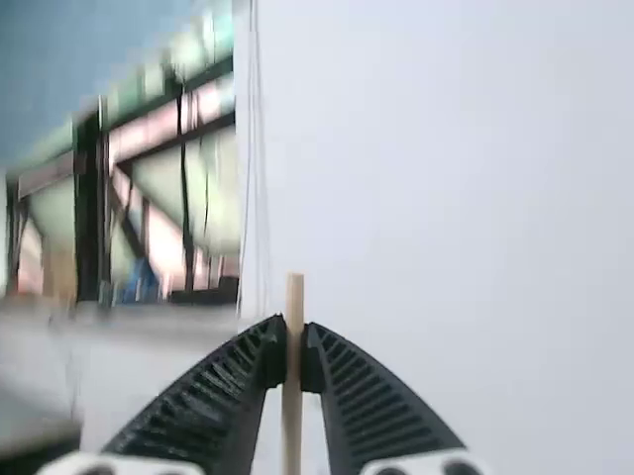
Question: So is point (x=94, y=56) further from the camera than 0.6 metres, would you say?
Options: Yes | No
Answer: Yes

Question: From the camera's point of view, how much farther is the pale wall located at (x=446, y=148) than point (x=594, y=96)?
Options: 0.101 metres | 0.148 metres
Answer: 0.101 metres

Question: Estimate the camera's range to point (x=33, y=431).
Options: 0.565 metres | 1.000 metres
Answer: 1.000 metres

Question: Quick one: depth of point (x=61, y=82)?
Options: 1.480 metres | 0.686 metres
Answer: 1.480 metres

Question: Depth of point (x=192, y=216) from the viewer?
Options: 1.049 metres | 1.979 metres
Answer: 1.049 metres

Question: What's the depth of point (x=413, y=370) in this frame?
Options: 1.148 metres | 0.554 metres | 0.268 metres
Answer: 0.554 metres

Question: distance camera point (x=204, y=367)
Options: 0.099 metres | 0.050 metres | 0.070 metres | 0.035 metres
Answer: 0.099 metres

